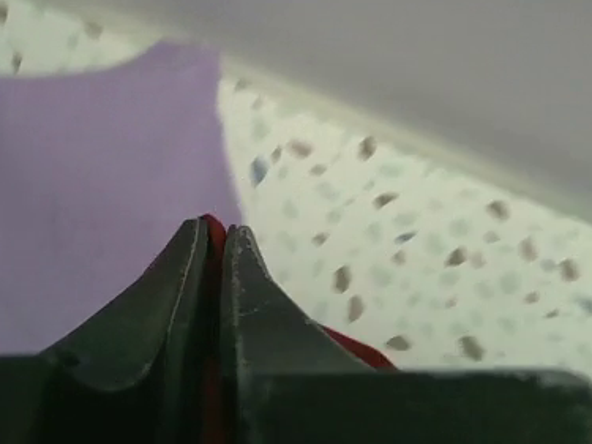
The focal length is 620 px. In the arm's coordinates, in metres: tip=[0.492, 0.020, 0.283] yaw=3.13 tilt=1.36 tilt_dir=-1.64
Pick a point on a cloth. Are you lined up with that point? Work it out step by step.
Cloth: pixel (213, 233)
Where the gripper would land, going straight down: (112, 384)
Error right in the picture ≈ -0.005 m (measured parallel to the ground, though from here the point appears right of the landing spot)
Error up in the picture ≈ -0.005 m (measured parallel to the ground, though from here the point appears above the landing spot)
Picture right, in the arm's axes = (cos(yaw), sin(yaw)) = (cos(3.13), sin(3.13)) = (-1.000, 0.012)
Picture up, in the arm's axes = (-sin(yaw), cos(yaw)) = (-0.012, -1.000)
Move = error right × picture right + error up × picture up = -0.005 × (-1.000, 0.012) + (-0.005) × (-0.012, -1.000) = (0.005, 0.005) m
New position = tip + move = (0.492, 0.020) + (0.005, 0.005) = (0.497, 0.025) m
Length of the move = √(0.005² + 0.005²) = 0.007 m
Lined up (within 0.02 m)? 0.007 < 0.02, so yes
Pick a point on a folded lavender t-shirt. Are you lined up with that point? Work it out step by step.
Folded lavender t-shirt: pixel (21, 210)
Where the gripper would land, going straight down: (112, 384)
Error right in the picture ≈ -0.070 m
Error up in the picture ≈ 0.098 m
Picture right, in the arm's axes = (cos(yaw), sin(yaw)) = (cos(3.13), sin(3.13)) = (-1.000, 0.012)
Picture up, in the arm's axes = (-sin(yaw), cos(yaw)) = (-0.012, -1.000)
Move = error right × picture right + error up × picture up = -0.070 × (-1.000, 0.012) + 0.098 × (-0.012, -1.000) = (0.069, -0.099) m
New position = tip + move = (0.492, 0.020) + (0.069, -0.099) = (0.561, -0.079) m
Length of the move = √(0.069² + (-0.099)²) = 0.121 m
Lined up (within 0.02 m)? 0.121 ≥ 0.02, so no
